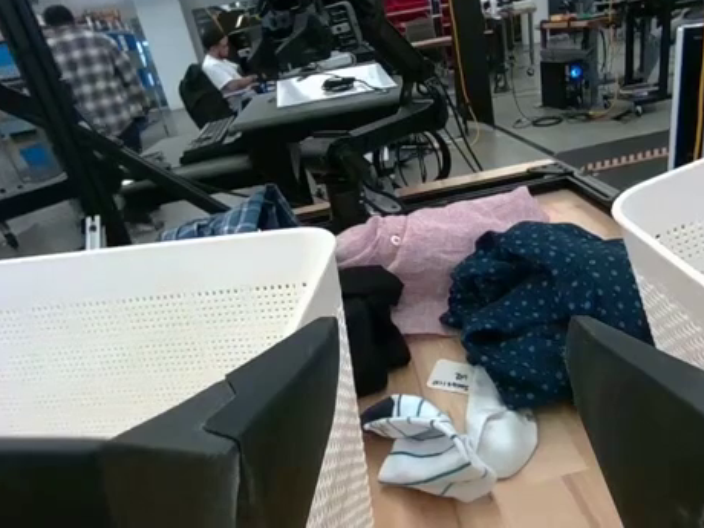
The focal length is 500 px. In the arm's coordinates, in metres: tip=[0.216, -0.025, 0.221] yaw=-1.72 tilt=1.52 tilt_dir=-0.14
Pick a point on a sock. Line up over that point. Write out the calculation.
Sock: at (502, 430)
Going straight down, the gripper lands: below the image
Gap right in the image ~ 0.029 m
Gap up in the image ~ 0.202 m
Image right, in the arm's axes = (cos(yaw), sin(yaw)) = (cos(-1.72), sin(-1.72)) = (-0.149, -0.989)
Image up, in the arm's axes = (-sin(yaw), cos(yaw)) = (0.989, -0.149)
Move = gap right * image right + gap up * image up = 0.029 * (-0.149, -0.989) + 0.202 * (0.989, -0.149) = (0.195, -0.059) m
Goal = tip + move = (0.216, -0.025) + (0.195, -0.059) = (0.411, -0.084) m
Length of the move = sqrt(0.195**2 + (-0.059)**2) = 0.204 m
Lined up already (within 0.02 m)? 0.204 >= 0.02, so no
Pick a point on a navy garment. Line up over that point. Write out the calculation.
Navy garment: at (544, 274)
Going straight down, the gripper lands: below the image
Gap right in the image ~ 0.088 m
Gap up in the image ~ 0.297 m
Image right, in the arm's axes = (cos(yaw), sin(yaw)) = (cos(-1.72), sin(-1.72)) = (-0.149, -0.989)
Image up, in the arm's axes = (-sin(yaw), cos(yaw)) = (0.989, -0.149)
Move = gap right * image right + gap up * image up = 0.088 * (-0.149, -0.989) + 0.297 * (0.989, -0.149) = (0.281, -0.131) m
Goal = tip + move = (0.216, -0.025) + (0.281, -0.131) = (0.497, -0.156) m
Length of the move = sqrt(0.281**2 + (-0.131)**2) = 0.310 m
Lined up already (within 0.02 m)? 0.310 >= 0.02, so no
